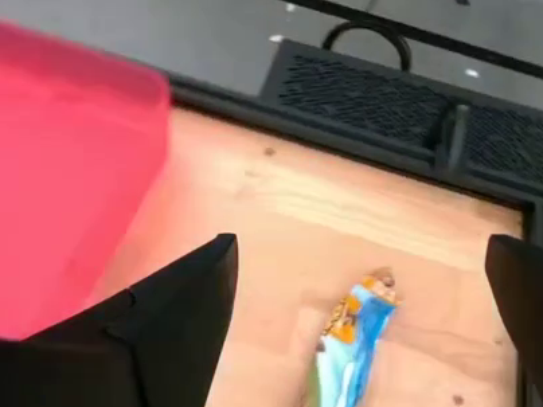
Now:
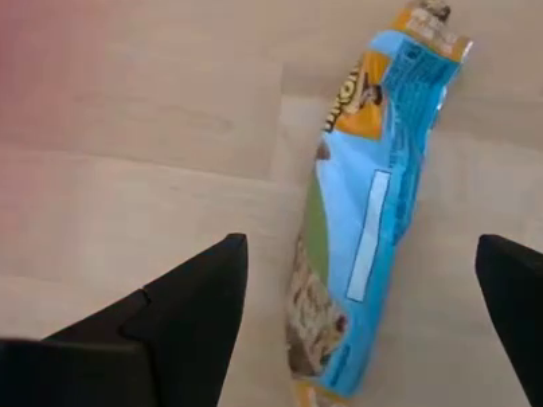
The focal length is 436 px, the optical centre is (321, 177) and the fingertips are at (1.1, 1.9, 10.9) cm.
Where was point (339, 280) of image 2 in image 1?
out of view
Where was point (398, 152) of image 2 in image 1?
[360, 353]
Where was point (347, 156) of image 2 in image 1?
[334, 351]
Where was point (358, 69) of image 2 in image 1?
[344, 301]
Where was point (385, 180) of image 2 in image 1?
[352, 367]
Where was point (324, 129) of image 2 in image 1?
[322, 334]
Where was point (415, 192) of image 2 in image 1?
[367, 376]
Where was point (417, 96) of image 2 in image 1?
[373, 322]
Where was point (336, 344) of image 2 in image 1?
out of view
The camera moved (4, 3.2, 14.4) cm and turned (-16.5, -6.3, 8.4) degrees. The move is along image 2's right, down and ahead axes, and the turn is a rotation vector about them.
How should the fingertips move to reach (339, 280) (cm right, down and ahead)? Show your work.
Match in image 1: out of view, so can't triangulate
Depth ≈ 12.8 cm
Right of the camera = (x − centre x) × depth / focal length = (339 − 321) × 12.8 / 436 = 0.5 cm
Down from the camera = (y − centre y) × depth / focal length = (280 − 177) × 12.8 / 436 = 3.0 cm
Offset = (right, down, depth) − fingertips = (0.5, 3.0, 12.8) − (1.1, 1.9, 10.9) = (-0.6, 1.1, 1.9) cm
Between the fingers? maybe
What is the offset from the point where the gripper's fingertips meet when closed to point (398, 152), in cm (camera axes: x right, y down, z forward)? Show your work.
Match in image 1: (360, 353)
Lens distortion: too large to triangulate
Depth ≈ 14.1 cm
Right of the camera = (x − centre x) × depth / focal length = (398 − 321) × 14.1 / 436 = 2.5 cm
Down from the camera = (y − centre y) × depth / focal length = (152 − 177) × 14.1 / 436 = -0.8 cm
Offset = (right, down, depth) − fingertips = (2.5, -0.8, 14.1) − (1.1, 1.9, 10.9) = (1.4, -2.7, 3.2) cm
Between the fingers? no
